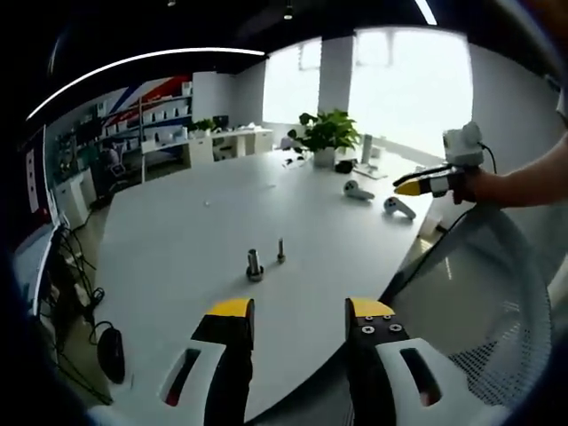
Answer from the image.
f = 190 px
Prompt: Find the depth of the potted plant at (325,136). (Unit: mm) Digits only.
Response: 946

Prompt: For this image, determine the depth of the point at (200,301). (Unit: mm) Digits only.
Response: 296

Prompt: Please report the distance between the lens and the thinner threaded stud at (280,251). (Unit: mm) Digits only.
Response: 404

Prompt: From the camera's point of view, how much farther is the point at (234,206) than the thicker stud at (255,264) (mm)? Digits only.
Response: 280

